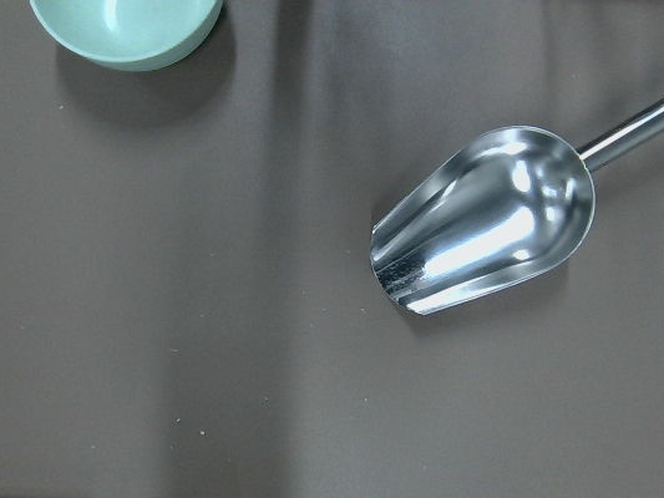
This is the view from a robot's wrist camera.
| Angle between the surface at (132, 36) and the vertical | 83° |
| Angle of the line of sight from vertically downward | 9° |
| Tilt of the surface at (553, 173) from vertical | 68° |
